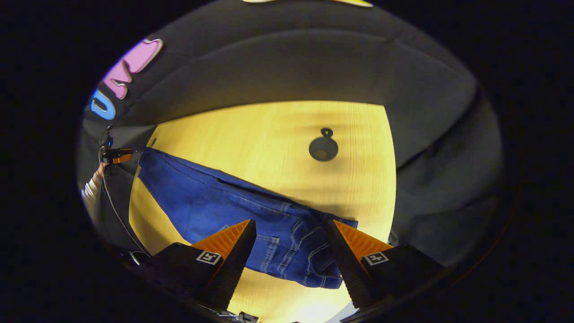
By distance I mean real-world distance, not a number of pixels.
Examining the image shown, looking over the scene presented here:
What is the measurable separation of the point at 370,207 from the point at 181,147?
59.1 centimetres

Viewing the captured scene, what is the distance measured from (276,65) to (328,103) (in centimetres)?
17.6

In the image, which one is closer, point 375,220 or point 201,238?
point 375,220

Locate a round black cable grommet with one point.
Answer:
(323,149)

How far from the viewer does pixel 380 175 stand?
22.0cm

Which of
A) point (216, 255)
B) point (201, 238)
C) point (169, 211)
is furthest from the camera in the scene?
point (169, 211)

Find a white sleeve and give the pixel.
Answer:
(92, 190)

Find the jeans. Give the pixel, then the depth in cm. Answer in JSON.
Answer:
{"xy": [296, 251], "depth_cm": 18.8}

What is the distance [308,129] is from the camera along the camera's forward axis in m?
0.305

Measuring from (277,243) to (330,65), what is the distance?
36.2cm

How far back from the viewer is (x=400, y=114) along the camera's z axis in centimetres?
26.9

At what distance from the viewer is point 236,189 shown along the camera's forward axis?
0.905 feet

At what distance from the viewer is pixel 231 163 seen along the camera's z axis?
1.038ft

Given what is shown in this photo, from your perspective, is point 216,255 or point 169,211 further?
point 169,211

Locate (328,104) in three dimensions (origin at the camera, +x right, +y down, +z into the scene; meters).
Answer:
(0.104, -0.173, 0.321)

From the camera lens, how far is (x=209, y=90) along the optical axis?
0.920 ft

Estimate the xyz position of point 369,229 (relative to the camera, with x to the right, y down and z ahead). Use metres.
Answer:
(0.134, 0.120, 0.184)

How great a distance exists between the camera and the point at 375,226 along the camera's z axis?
0.604 ft

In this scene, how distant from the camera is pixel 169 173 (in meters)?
0.361

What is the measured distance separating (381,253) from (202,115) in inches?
24.96
